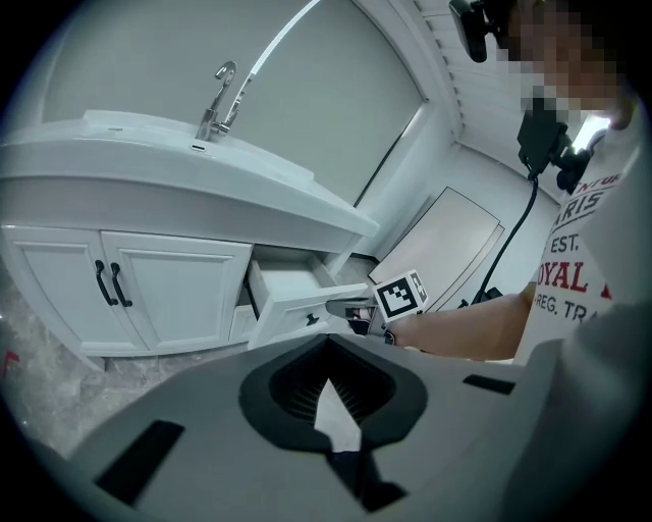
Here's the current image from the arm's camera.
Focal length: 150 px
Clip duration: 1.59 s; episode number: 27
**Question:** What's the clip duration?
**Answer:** 1.59 s

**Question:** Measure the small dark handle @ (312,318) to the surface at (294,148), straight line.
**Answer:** ~1.55 metres

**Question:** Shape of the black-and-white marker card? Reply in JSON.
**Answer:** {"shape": "square"}

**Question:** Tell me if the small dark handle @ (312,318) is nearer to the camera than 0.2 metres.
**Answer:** no

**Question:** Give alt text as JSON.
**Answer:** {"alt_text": "Fisheye view of a white bathroom-style vanity with an open drawer and a person at the right"}

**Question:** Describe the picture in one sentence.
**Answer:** A fisheye view shows a white vanity with a sink, a chrome faucet, cabinet doors and an open drawer, with a person in a printed white shirt reaching in from the right.

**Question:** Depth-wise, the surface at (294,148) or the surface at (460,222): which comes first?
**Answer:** the surface at (294,148)

